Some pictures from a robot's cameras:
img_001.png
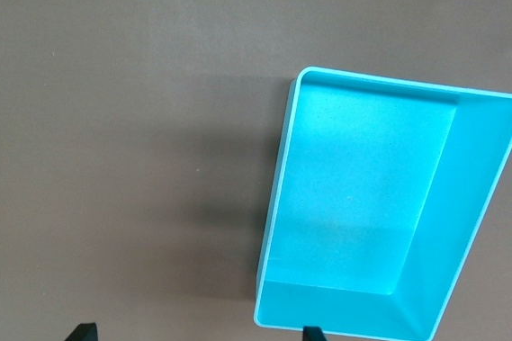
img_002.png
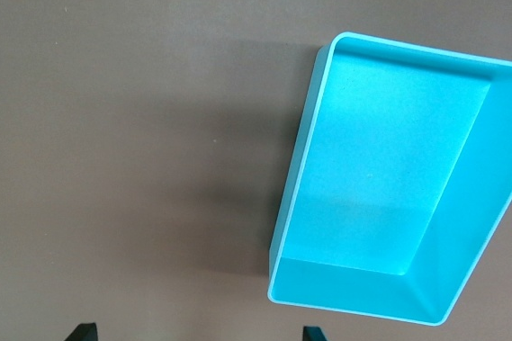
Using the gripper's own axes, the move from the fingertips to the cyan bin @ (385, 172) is 0.233 meters to the right, 0.072 meters up and 0.322 meters forward.
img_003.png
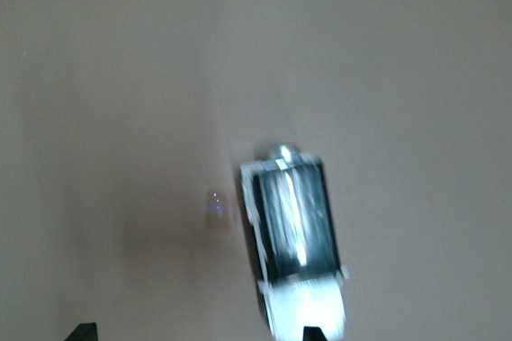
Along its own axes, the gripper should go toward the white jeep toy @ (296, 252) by 0.055 meters to the right and 0.026 meters up.
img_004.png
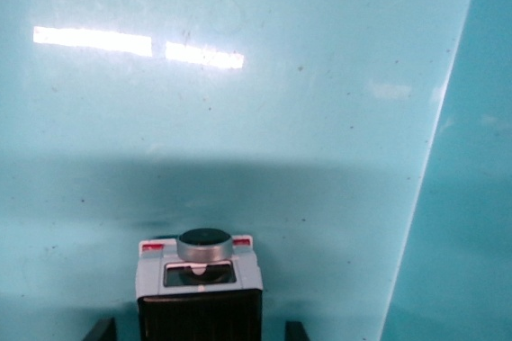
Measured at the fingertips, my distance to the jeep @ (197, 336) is 0.042 meters.
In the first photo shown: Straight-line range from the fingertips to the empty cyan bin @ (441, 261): 0.404 meters.
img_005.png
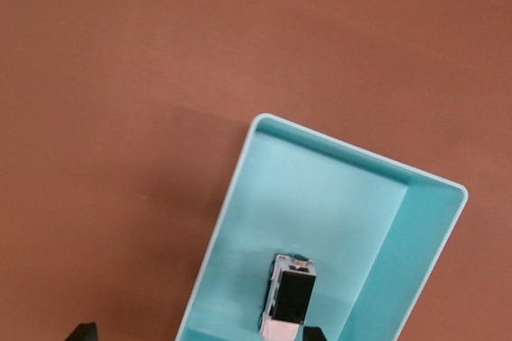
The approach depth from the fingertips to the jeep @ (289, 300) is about 0.263 meters.
